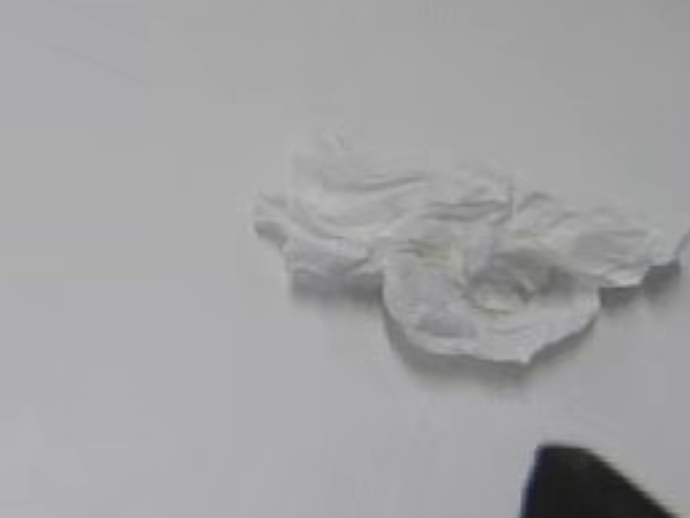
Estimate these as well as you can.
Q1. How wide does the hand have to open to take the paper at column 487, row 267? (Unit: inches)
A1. Roughly 2.2 in

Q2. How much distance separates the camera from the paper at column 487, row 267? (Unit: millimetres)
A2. Roughly 379 mm

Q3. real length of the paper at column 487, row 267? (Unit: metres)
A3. Roughly 0.102 m

